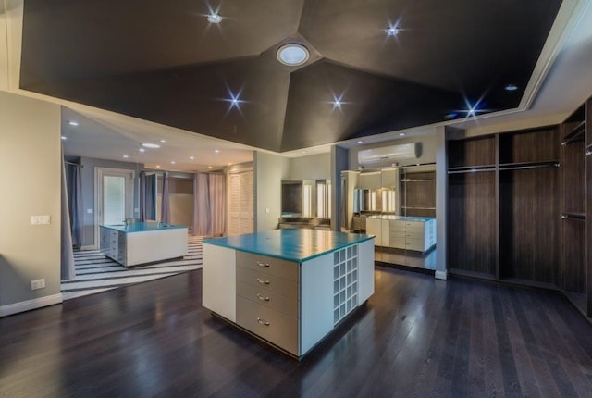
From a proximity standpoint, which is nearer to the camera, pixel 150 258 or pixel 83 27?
pixel 83 27

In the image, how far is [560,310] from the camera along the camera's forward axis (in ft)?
9.17

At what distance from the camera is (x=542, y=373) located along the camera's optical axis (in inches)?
71.0

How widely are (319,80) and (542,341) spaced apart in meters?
3.68

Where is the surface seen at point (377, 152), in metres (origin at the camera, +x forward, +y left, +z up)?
(4.93, -1.68, 0.96)

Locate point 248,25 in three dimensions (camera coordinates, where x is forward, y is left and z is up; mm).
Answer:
(2273, 450, 1639)

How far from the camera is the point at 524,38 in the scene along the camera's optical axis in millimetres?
2051

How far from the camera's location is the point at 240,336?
7.60 ft

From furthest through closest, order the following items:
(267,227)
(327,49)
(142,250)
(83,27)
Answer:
(267,227) > (142,250) > (327,49) > (83,27)

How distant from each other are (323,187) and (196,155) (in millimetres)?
3357

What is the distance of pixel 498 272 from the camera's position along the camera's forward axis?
371cm

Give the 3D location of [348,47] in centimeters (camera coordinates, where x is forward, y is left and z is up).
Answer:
(255, -56, 161)

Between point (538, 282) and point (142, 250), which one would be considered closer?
point (538, 282)

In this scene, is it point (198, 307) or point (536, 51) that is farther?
point (198, 307)

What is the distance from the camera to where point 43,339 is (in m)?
2.24

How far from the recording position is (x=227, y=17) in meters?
2.14

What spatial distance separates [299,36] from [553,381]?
11.8 ft

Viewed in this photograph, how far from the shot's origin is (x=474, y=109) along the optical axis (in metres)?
3.36

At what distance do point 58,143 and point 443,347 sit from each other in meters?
4.81

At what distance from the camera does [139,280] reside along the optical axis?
12.7 feet

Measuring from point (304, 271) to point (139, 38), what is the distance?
262 centimetres

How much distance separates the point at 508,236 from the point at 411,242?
1.41 metres

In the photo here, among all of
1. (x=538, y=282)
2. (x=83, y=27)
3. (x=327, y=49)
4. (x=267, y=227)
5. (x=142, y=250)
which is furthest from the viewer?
(x=267, y=227)
